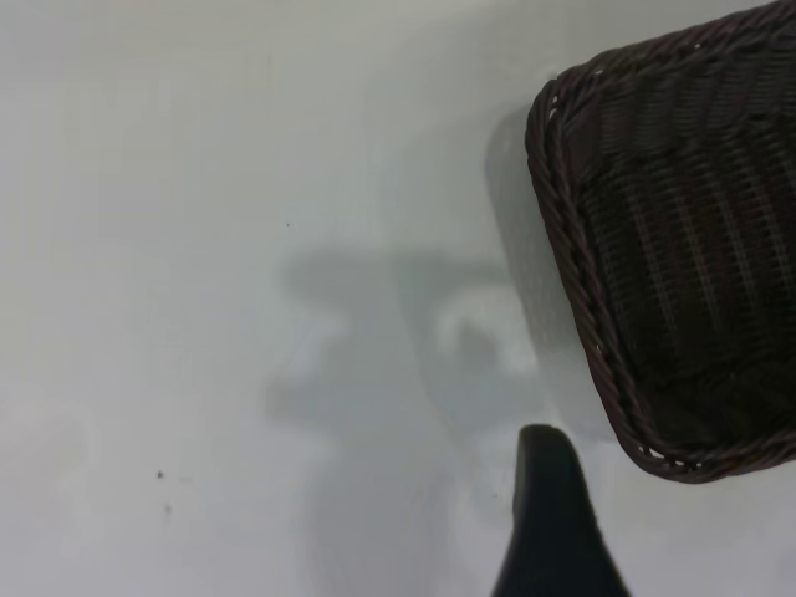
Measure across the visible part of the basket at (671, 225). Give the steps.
True size ≈ 19.8 cm
Edges: (660, 37), (660, 476)
Size in pixels = 476 − 37 = 439 px
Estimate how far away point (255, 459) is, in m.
0.447
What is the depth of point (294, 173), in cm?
45.0
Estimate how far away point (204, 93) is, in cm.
45.1
